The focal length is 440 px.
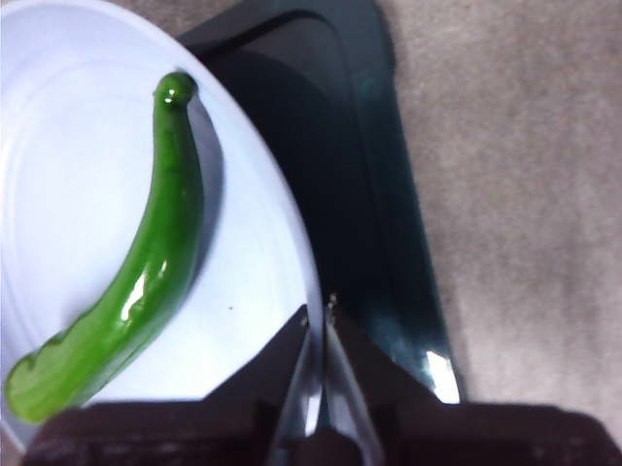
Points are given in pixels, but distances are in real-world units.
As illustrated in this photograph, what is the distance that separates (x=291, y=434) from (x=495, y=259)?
0.07 metres

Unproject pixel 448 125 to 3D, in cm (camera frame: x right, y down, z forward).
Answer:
(3.7, -3.0, 12.6)

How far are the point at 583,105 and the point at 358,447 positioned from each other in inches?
3.90

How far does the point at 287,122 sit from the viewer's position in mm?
146

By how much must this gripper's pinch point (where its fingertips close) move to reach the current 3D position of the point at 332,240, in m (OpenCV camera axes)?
(0.005, -0.023, 0.012)

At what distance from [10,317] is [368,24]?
0.20 meters

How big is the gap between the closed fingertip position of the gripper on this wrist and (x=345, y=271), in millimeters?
19

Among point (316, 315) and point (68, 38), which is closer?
point (316, 315)

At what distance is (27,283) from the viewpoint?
0.673ft

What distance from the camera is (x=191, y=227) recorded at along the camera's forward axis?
14.4cm

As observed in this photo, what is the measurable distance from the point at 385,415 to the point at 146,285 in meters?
0.10

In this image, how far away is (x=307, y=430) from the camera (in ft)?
0.39

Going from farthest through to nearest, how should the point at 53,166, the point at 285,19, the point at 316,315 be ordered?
1. the point at 53,166
2. the point at 285,19
3. the point at 316,315

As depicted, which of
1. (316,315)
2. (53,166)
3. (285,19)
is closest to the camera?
(316,315)

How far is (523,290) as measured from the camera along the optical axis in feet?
0.41

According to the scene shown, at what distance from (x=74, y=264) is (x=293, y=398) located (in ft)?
0.46

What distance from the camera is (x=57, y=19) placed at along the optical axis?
5.67 inches

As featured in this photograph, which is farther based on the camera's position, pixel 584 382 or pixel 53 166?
pixel 53 166

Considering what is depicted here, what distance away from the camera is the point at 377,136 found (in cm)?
13.1

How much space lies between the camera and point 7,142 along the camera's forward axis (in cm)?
18.6

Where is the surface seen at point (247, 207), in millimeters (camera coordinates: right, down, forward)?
(-24, -8, 145)

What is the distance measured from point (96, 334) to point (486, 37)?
156mm

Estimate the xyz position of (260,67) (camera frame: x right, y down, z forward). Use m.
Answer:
(-0.019, -0.055, 0.147)

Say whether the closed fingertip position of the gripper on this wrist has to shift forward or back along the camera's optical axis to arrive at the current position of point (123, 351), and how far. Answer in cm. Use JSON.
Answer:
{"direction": "forward", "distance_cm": 2.6}

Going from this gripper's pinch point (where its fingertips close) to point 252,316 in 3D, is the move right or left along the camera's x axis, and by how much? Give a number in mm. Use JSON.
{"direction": "left", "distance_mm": 23}

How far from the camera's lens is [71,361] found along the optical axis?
0.16 metres

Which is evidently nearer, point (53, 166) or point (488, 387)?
point (488, 387)
